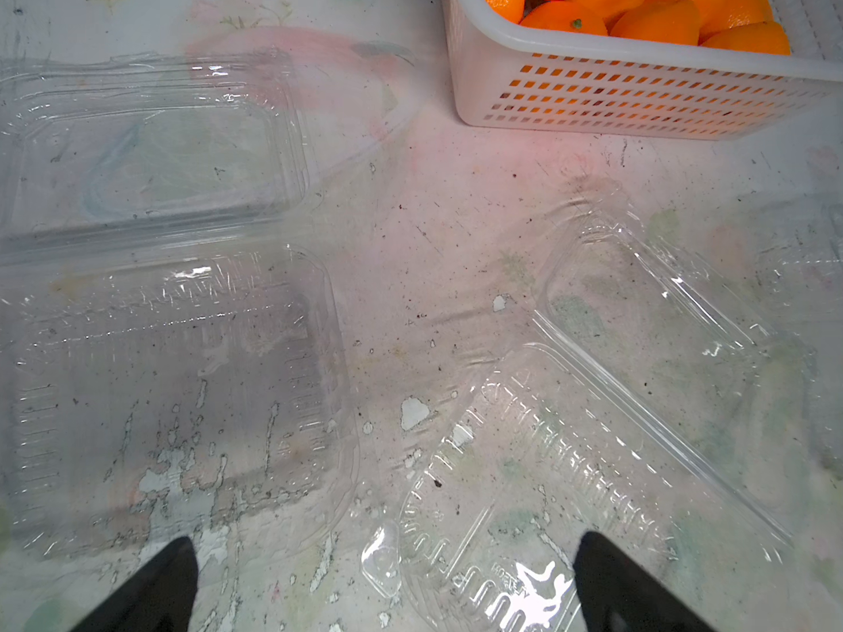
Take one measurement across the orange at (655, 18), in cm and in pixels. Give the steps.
True size: about 5.5 cm
Edges: (622, 16), (700, 23)
Size in pixels = sqrt((700 - 622)^2 + (23 - 16)^2) = 78 px
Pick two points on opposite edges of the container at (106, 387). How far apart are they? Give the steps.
True size: about 32.2 cm
Edges: (96, 65), (102, 592)
Size in pixels = sqrt((102 - 96)^2 + (592 - 65)^2) = 527 px
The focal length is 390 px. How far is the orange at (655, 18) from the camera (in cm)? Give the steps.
Distance = focal length * true size / size in pixels = 390 * 5.5 / 78 = 27.5 cm
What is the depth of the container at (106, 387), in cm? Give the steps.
Distance = focal length * true size / size in pixels = 390 * 32.2 / 527 = 23.8 cm
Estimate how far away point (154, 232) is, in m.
0.258
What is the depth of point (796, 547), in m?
0.279
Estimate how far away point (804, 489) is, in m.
0.291
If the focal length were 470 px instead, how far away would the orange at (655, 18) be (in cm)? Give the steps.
Distance = focal length * true size / size in pixels = 470 * 5.5 / 78 = 33.1 cm
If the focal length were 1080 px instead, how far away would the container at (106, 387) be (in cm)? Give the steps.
Distance = focal length * true size / size in pixels = 1080 * 32.2 / 527 = 66.0 cm
